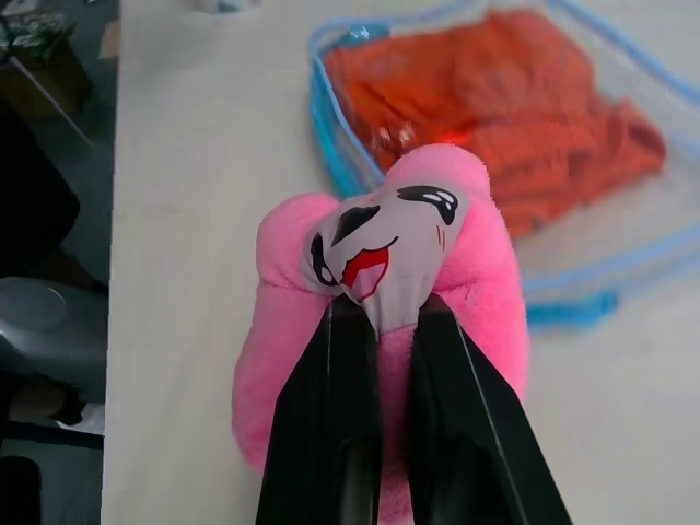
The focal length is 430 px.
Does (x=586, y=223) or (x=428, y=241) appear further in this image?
(x=586, y=223)

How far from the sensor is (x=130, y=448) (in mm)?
188

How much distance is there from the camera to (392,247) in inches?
2.94

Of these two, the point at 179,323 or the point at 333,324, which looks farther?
the point at 179,323

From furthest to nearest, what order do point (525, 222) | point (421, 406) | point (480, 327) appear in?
point (525, 222), point (480, 327), point (421, 406)

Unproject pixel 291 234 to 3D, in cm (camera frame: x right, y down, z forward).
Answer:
(-1.4, -0.7, 11.4)

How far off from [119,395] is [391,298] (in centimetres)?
18.2

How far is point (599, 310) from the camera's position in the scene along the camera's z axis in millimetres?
193

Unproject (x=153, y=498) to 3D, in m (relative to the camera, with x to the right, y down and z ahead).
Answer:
(-0.078, 0.097, 0.175)

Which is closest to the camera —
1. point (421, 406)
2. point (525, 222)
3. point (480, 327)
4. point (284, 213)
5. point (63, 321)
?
point (421, 406)

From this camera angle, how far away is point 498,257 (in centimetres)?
9.9

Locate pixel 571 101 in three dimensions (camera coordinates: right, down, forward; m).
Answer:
(0.134, -0.095, 0.255)

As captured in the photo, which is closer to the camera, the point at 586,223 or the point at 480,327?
the point at 480,327

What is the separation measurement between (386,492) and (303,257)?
0.054 metres

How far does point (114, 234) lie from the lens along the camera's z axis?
0.885 ft

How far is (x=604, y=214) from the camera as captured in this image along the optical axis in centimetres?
22.7

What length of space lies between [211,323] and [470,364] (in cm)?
18.1

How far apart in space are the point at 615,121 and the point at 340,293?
236mm

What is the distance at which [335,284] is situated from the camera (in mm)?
91

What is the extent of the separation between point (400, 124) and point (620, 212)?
127 mm

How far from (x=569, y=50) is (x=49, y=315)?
472 millimetres

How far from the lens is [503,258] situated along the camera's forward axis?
0.331 feet

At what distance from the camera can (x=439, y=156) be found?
0.402ft
